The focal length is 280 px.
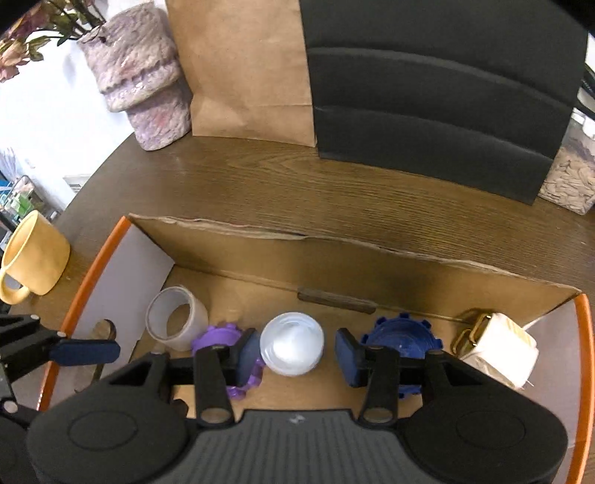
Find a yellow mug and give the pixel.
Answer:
(35, 253)

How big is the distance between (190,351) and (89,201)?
0.350m

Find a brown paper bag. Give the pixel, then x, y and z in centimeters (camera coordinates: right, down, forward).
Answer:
(241,67), at (-6.6, -23.5, 25.5)

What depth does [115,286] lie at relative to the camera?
18.0 centimetres

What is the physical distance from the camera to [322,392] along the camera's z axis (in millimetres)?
168

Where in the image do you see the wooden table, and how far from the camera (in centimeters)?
(260, 186), 28.3 centimeters

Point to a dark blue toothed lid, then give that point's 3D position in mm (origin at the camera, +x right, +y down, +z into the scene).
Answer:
[399, 335], at (64, 41, 162)

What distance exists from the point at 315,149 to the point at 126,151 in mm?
369

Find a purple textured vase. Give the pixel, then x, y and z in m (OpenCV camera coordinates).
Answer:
(141, 78), at (-0.213, -0.259, 0.264)

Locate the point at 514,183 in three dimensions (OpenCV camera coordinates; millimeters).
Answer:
(225, -89, 212)

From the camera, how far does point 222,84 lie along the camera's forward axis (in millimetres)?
287

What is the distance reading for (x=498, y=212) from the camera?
22.3 cm

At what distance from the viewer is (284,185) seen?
0.278 metres

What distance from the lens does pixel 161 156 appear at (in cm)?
36.3

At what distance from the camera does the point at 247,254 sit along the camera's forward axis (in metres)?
0.188

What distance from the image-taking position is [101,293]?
168 mm

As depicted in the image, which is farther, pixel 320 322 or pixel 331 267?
pixel 320 322

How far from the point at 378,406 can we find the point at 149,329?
7.05 inches

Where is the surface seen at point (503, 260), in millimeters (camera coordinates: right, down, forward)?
(182, -8, 197)

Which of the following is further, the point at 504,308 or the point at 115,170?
the point at 115,170

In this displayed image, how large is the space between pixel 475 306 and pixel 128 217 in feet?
0.859

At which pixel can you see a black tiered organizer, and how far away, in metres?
(435,100), 0.188 metres

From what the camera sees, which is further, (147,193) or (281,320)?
(147,193)
